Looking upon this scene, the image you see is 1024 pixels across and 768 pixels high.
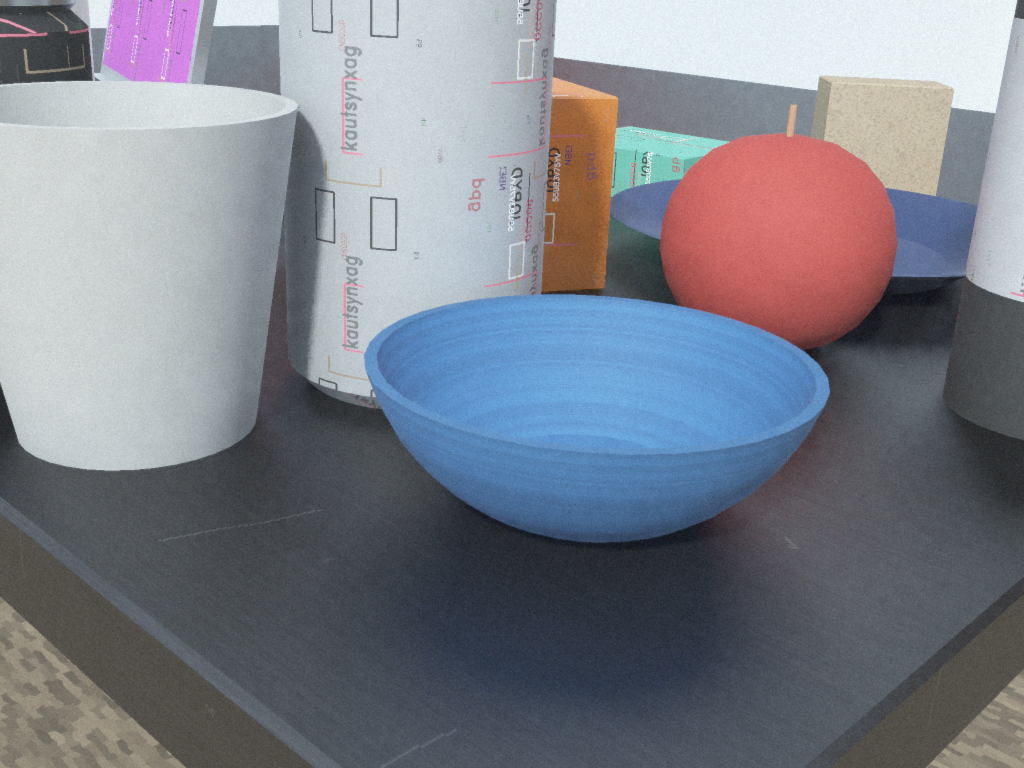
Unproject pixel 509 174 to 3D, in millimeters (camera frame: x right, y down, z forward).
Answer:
(-1, -58, 315)

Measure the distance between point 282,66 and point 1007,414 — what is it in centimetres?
23.0

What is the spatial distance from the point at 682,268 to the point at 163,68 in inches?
20.90

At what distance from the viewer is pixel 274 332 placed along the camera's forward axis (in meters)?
0.395

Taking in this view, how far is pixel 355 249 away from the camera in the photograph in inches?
12.32

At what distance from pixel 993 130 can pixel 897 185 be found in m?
0.301

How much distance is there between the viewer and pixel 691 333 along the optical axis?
0.315 m

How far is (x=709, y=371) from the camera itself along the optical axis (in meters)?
0.309

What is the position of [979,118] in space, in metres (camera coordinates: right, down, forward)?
(0.428, -0.243, 1.048)

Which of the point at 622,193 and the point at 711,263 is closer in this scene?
the point at 711,263

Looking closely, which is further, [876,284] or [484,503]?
[876,284]

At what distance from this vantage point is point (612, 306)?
323 millimetres

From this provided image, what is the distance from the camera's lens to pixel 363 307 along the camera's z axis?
1.043ft

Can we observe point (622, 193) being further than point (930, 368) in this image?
Yes

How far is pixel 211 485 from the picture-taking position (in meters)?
0.283

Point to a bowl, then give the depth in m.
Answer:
[594, 400], 0.318 m

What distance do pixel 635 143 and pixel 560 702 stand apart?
47.5 centimetres

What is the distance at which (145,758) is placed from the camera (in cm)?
121.0
